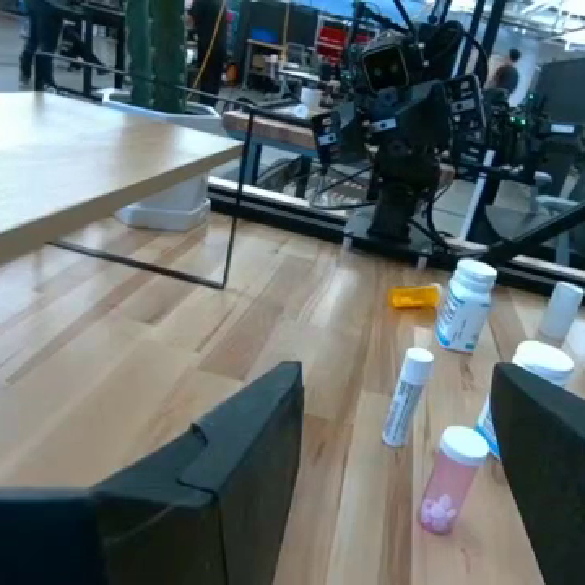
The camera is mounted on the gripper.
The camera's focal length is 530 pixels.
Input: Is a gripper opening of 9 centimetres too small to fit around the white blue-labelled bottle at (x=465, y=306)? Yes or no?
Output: no
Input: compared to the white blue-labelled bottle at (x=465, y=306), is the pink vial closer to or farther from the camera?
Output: closer
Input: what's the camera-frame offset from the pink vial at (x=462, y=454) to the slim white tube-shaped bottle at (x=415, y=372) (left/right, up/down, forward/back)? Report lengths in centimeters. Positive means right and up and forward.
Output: -1.9, 3.5, 6.2
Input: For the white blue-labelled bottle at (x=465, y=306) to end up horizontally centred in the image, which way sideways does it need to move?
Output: left
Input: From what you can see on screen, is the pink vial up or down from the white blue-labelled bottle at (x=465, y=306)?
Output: down
